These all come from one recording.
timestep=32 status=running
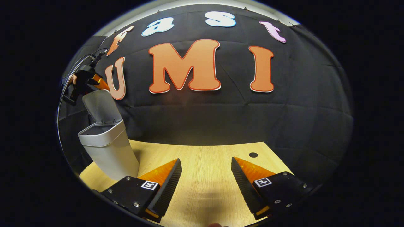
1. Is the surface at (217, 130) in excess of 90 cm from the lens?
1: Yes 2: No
2
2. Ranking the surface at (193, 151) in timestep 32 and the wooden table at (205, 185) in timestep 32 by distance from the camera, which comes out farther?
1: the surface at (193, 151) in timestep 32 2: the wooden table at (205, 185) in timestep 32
1
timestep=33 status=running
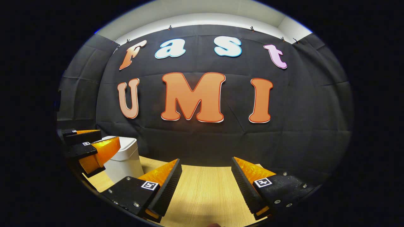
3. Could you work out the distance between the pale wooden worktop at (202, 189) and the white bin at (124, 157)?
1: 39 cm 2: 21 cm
1
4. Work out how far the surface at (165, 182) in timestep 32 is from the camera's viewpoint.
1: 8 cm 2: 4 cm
1
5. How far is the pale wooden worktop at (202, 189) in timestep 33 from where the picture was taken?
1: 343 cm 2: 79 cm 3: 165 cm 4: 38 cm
4
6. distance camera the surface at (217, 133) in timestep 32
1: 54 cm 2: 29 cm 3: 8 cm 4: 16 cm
1
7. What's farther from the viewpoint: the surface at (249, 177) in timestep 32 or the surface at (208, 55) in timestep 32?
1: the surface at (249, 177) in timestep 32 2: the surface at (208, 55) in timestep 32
2
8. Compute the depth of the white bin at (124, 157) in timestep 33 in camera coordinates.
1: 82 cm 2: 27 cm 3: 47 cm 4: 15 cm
2
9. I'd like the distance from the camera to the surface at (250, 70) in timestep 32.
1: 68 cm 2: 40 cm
2
